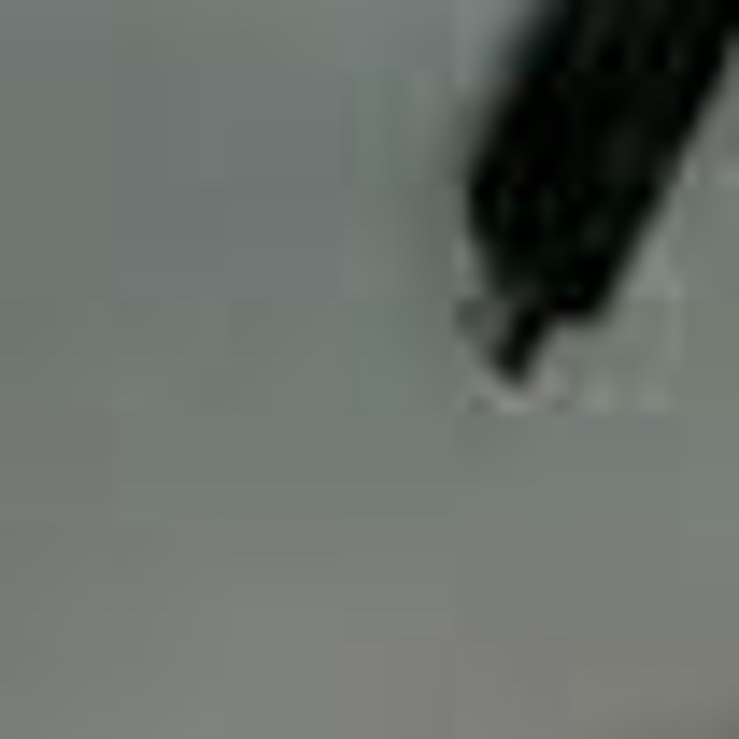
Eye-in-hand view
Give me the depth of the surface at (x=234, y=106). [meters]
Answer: 0.191 m.
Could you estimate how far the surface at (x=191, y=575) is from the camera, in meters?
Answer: 0.213 m.
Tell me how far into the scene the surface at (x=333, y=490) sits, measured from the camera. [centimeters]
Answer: 20.7 cm.
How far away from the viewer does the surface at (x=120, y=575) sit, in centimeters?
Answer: 21.4 cm.
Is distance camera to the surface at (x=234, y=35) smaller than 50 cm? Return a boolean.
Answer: True
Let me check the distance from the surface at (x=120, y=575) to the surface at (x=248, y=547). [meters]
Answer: 0.013 m.
